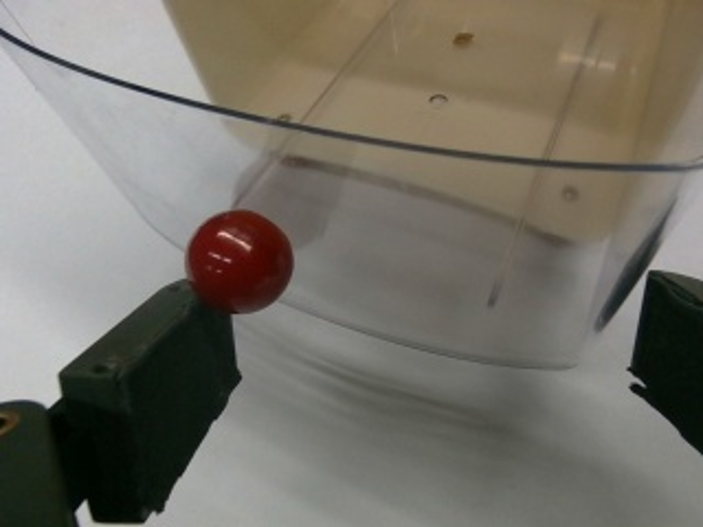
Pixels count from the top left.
Based on this photo, what's the distance between the spot at (335, 97) and the spot at (308, 453)?
A. 0.30 m
B. 0.13 m
C. 0.45 m
D. 0.20 m

B

the spot at (335, 97) further than 0.08 m from cam
A. No
B. Yes

B

How far does the camera sit from the spot at (308, 453)?
A. 0.05 m
B. 0.12 m
C. 0.08 m
D. 0.03 m

B

Of the spot at (407, 69) and the spot at (534, 475), which is a longer way from the camera?
A. the spot at (407, 69)
B. the spot at (534, 475)

A

Give the depth of the spot at (662, 446) relative to the camera.
A. 0.18 m
B. 0.11 m
C. 0.29 m
D. 0.07 m

B

camera to the spot at (376, 411) distance pls
A. 0.21 m
B. 0.13 m

B

From where this photo was taken, how far away is the spot at (7, 198)?
A. 0.30 m
B. 0.20 m
C. 0.09 m
D. 0.13 m

B

